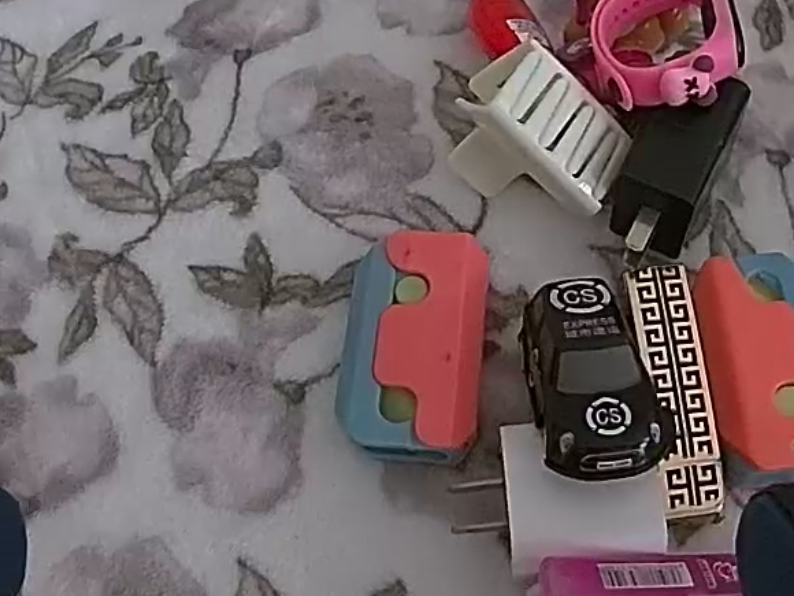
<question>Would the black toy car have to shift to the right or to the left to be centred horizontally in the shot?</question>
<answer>left</answer>
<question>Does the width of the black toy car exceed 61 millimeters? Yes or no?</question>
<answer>no</answer>
